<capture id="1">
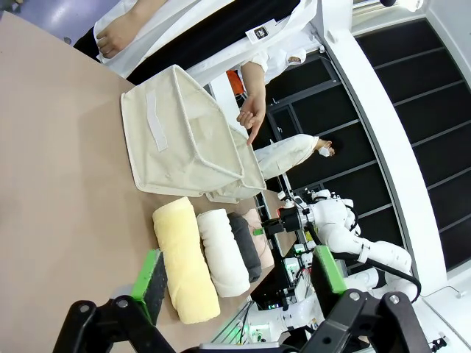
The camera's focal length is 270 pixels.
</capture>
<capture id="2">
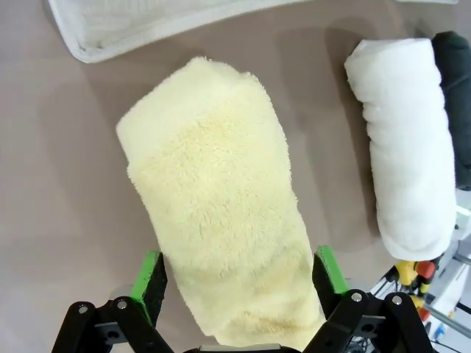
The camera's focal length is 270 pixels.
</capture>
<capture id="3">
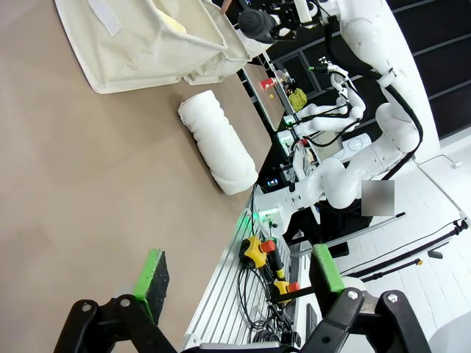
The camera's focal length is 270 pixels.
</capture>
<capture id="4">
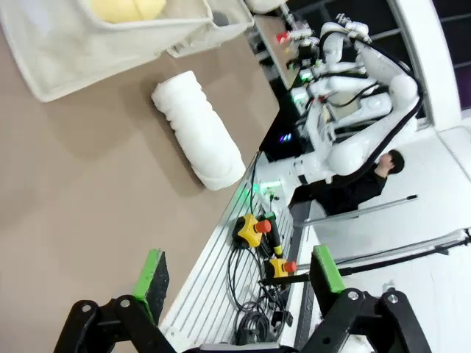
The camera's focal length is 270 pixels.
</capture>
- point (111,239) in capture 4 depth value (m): 0.30
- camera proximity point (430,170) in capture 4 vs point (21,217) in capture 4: point (21,217) in capture 4
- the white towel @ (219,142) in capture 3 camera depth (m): 0.49
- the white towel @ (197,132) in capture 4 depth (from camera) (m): 0.42
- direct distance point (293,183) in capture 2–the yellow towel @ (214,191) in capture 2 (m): 0.11
